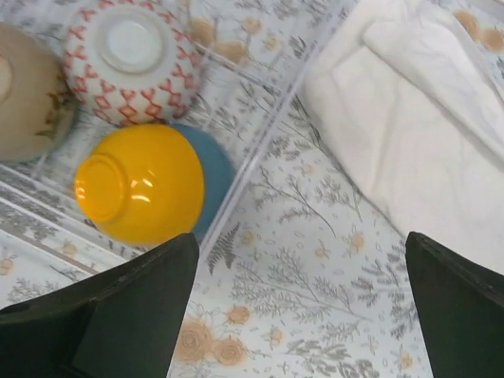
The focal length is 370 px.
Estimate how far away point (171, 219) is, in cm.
29.5
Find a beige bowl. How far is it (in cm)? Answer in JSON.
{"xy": [39, 107], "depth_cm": 30.0}
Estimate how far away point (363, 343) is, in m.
0.401
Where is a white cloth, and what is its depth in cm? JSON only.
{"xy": [401, 98], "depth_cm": 39.0}
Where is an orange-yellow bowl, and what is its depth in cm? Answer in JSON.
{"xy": [140, 183], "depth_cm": 28.5}
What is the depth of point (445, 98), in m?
0.376
